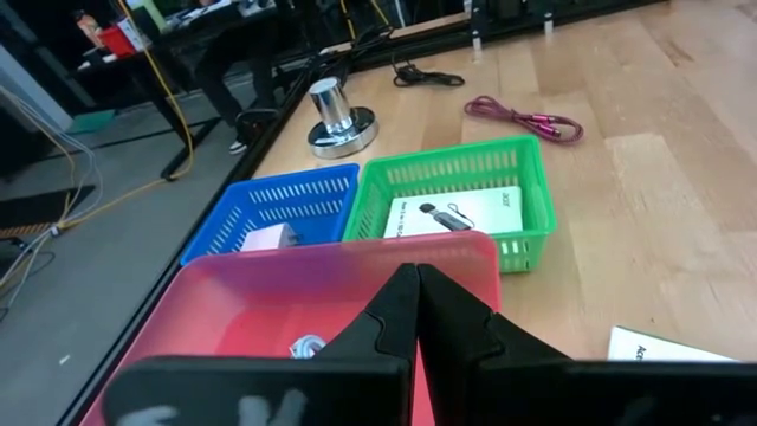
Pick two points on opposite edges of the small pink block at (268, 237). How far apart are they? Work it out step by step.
Real size: about 5.2 cm
Edge pixels: (241, 244), (294, 232)
Size in the image = sqrt((294 - 241)^2 + (244 - 232)^2) = 54 px
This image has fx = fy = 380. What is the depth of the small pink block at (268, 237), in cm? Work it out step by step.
Distance = focal length * real size / size in the image = 380 * 5.2 / 54 = 36.6 cm
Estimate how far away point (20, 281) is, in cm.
248.4
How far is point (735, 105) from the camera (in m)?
0.35
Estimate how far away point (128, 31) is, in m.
2.13
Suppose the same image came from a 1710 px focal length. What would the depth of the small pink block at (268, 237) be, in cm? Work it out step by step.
Distance = focal length * real size / size in the image = 1710 * 5.2 / 54 = 164.7 cm
